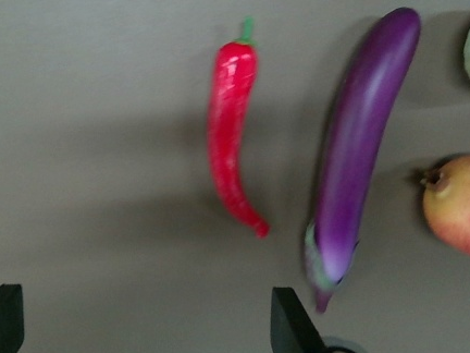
Input: After the wrist spins the camera 180 degrees about its viewing axis, where does the eggplant appear, right or left?
A. left
B. right
Output: A
Input: If someone pokes the left side of the red chili pepper at (235, 60) from the camera's perspective, does it slide closer or farther with respect to the eggplant?
A. farther
B. closer
Output: B
